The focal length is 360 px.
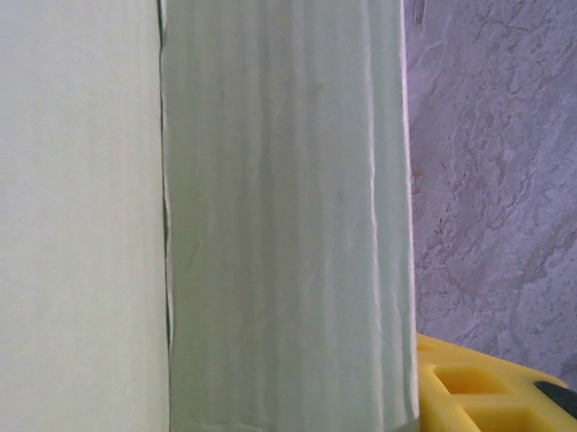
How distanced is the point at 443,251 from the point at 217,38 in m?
0.126

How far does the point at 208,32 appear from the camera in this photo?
0.210 ft

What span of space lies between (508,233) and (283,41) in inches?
5.16

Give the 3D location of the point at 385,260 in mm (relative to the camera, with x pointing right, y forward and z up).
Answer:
(16, 62, -8)

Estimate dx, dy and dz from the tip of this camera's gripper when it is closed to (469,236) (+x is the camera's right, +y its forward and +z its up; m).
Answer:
(0.074, 0.057, 0.027)

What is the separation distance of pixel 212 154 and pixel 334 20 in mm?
33

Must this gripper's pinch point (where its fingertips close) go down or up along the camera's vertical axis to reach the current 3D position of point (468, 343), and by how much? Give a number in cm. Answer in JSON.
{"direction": "down", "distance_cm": 1.9}

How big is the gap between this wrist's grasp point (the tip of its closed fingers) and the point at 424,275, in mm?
81

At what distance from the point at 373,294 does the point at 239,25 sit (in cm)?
5.4

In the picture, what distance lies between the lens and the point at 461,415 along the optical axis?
54 millimetres

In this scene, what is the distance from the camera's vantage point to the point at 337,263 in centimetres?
6.2

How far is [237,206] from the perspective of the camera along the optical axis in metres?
0.063

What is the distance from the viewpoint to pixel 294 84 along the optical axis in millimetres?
64

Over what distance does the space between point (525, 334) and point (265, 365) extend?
0.135 metres

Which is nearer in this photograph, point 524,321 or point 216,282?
point 216,282

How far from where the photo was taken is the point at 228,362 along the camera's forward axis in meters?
0.062

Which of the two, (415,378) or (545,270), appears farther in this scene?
(545,270)

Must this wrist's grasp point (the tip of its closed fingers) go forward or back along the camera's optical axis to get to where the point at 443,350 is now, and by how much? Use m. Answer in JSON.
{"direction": "back", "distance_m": 0.018}

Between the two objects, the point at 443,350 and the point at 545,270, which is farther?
the point at 545,270

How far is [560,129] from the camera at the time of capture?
0.479 feet

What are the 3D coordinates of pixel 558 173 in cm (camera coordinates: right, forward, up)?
(11.1, 14.6, 1.8)

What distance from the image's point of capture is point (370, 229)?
6.3 centimetres

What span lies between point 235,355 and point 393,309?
29 millimetres

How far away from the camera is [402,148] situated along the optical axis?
0.206ft

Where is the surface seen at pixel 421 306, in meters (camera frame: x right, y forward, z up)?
(0.055, 0.151, -0.039)
